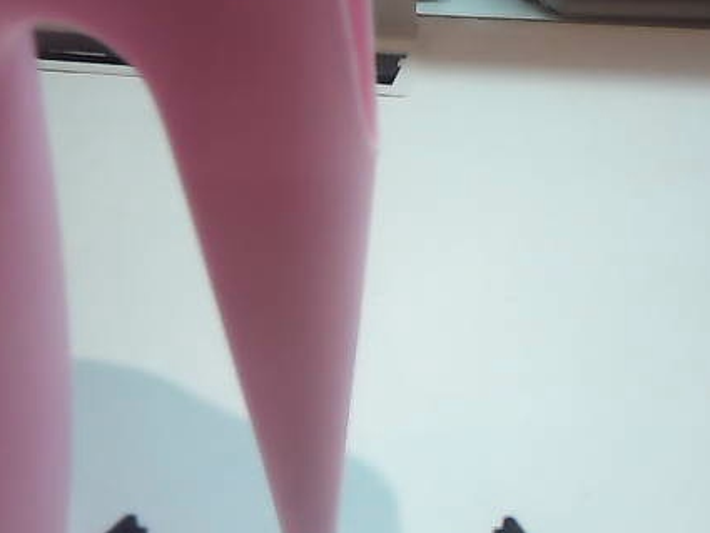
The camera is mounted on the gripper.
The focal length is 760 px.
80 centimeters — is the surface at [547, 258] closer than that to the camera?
yes
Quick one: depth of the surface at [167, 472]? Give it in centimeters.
25.7 centimeters
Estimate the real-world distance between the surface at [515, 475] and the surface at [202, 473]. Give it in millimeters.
103 millimeters
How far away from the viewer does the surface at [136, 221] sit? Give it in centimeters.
38.3 centimeters
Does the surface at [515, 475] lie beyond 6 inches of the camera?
yes
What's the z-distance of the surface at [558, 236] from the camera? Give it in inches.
14.0 inches
